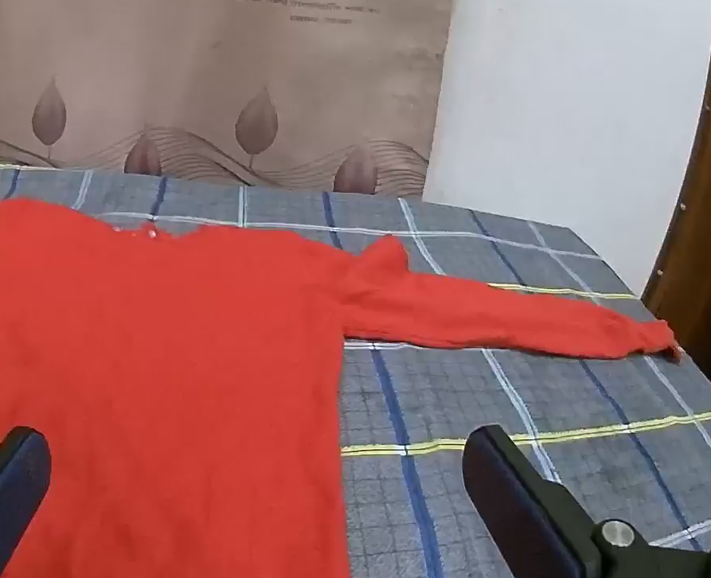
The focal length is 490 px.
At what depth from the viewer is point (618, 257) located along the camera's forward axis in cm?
78.3

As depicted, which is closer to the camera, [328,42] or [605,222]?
[328,42]

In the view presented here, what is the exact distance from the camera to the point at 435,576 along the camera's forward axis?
221 mm

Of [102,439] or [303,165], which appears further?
[303,165]

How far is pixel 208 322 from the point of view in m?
0.357

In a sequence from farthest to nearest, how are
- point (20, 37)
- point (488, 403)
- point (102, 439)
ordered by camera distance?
point (20, 37) > point (488, 403) > point (102, 439)

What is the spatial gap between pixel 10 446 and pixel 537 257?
62.5cm

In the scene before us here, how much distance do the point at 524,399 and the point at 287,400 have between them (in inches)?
7.33

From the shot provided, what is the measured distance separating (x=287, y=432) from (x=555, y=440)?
195 millimetres

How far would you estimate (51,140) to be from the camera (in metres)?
0.545

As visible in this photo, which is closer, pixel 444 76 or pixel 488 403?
pixel 488 403

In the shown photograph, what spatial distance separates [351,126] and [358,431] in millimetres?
418

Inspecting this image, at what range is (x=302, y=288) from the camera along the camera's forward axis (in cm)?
40.7

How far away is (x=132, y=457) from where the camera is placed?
23.9cm

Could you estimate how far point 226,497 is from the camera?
0.761 feet

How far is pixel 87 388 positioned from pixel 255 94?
0.408 metres

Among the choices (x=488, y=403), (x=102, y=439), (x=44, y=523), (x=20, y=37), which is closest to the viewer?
(x=44, y=523)

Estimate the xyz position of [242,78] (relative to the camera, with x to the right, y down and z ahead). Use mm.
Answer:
(-126, -250, 532)

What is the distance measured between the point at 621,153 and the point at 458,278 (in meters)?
0.425

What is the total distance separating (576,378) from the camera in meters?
0.400

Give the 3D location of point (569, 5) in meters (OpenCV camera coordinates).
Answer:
(0.319, -0.384, 0.557)

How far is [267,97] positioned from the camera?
1.810 ft

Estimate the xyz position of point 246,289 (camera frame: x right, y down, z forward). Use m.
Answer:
(-0.090, 0.000, 0.400)
